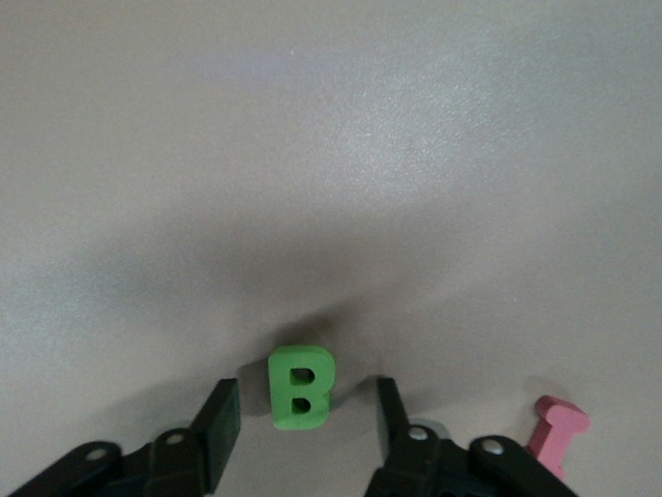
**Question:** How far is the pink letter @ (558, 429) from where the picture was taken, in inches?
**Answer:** The pink letter @ (558, 429) has a depth from the camera of 5.9 inches.

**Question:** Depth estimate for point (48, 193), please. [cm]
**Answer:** Point (48, 193) is at a depth of 15.0 centimetres.

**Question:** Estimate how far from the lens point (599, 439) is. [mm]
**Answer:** The distance between the lens and point (599, 439) is 158 millimetres.

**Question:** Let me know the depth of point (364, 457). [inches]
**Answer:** The range from the camera to point (364, 457) is 6.3 inches.

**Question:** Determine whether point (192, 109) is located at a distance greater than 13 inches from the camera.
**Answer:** nope

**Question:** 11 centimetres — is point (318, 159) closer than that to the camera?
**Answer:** nope

